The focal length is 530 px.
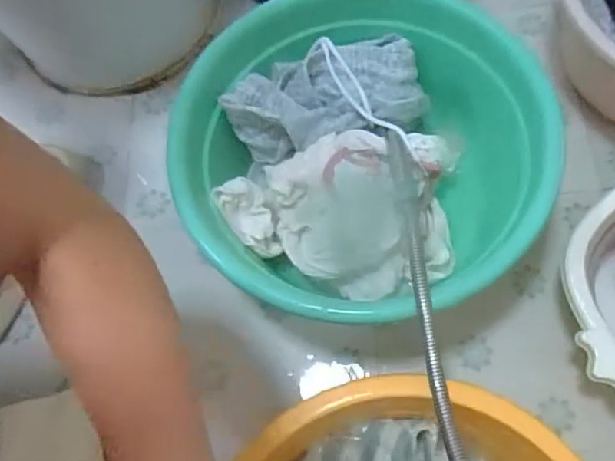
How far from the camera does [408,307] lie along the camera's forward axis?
44.8 centimetres

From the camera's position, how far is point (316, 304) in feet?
1.53

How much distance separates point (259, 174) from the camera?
0.63 metres

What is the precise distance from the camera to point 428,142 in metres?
0.58

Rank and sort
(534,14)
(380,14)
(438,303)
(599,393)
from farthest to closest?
1. (534,14)
2. (380,14)
3. (599,393)
4. (438,303)

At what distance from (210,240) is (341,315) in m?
0.14

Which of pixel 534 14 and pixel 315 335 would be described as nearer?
pixel 315 335

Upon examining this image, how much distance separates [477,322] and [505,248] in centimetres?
13.5

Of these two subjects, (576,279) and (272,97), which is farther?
(272,97)

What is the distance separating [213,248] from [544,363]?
37.4 cm

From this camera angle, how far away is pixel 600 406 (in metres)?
0.52

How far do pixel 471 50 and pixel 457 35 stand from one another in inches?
0.93

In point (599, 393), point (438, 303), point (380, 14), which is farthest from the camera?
point (380, 14)

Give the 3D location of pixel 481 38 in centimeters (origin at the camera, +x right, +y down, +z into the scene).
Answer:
(20.0, -21.9, 59.5)

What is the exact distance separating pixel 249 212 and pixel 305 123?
0.12m

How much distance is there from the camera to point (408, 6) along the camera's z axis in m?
0.60

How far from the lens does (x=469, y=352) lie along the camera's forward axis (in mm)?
565

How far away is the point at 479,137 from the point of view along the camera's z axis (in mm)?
686

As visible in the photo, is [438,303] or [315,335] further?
[315,335]

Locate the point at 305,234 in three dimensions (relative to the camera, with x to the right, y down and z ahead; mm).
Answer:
(1, 5, 595)

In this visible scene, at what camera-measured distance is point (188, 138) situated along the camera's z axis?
54.7 centimetres

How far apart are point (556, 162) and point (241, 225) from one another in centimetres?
32.8

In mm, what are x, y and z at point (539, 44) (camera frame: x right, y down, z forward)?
(323, -258, 710)
